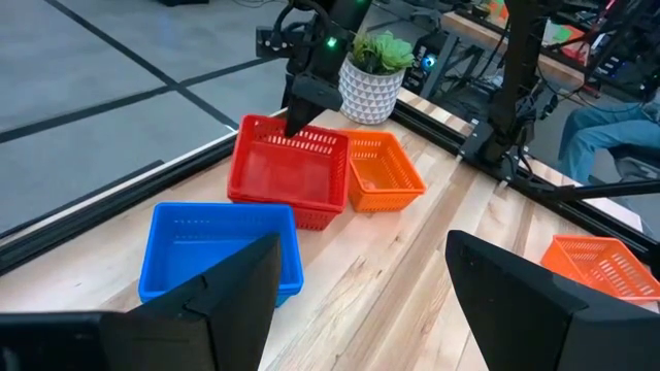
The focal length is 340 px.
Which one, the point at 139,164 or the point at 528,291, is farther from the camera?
the point at 139,164

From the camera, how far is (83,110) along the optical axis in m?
1.986

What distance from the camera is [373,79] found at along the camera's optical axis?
680 millimetres

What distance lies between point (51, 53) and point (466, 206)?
297.3 centimetres

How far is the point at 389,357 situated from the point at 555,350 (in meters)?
0.375

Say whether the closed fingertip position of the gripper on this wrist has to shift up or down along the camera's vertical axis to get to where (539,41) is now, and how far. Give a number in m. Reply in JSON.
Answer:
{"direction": "up", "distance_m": 0.261}

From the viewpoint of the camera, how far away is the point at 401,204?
558mm

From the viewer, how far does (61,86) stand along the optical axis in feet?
6.866

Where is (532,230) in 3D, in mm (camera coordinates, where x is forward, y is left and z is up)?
(655, -394, -81)

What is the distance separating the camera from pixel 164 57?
8.779 feet

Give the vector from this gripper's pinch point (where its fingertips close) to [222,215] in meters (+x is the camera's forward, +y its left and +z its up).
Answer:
(0.295, 0.145, -0.013)

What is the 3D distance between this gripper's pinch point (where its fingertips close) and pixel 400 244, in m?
0.439

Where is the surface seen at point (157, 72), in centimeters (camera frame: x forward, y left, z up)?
(247.2, 131.3, 87.1)

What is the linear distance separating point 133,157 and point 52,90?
2.664 ft

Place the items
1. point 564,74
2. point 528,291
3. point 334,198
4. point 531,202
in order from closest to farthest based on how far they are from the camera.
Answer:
1. point 528,291
2. point 334,198
3. point 531,202
4. point 564,74

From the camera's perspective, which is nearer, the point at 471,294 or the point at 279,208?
the point at 471,294

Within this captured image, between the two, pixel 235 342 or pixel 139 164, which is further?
pixel 139 164

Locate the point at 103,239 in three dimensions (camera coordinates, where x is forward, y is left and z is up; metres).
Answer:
(0.403, 0.280, -0.061)

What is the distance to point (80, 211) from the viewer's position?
40.6cm

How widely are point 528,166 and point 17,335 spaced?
872mm

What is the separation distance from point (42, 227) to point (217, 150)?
247 millimetres

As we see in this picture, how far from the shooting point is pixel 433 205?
2.060ft

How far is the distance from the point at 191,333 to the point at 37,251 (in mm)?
443

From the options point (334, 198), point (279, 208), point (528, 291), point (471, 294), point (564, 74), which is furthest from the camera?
point (564, 74)

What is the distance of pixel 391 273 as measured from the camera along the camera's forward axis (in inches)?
19.11

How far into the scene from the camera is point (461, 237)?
0.323 feet

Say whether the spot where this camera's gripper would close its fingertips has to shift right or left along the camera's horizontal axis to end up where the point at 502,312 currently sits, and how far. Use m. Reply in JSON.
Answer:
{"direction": "right", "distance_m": 0.029}
